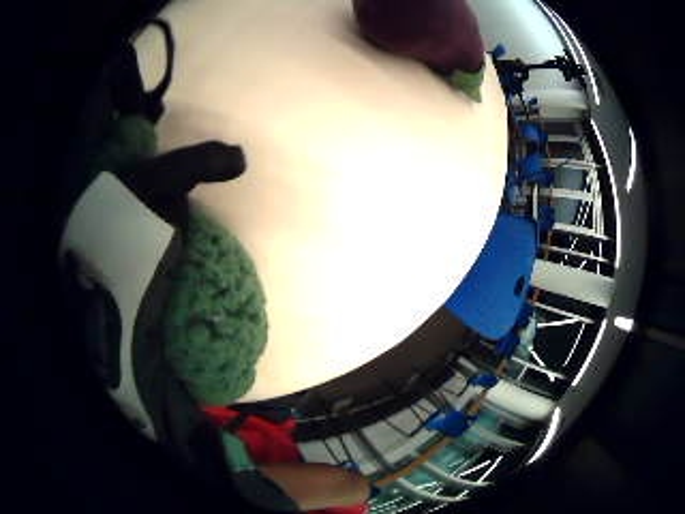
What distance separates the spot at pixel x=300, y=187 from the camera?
Approx. 0.074m
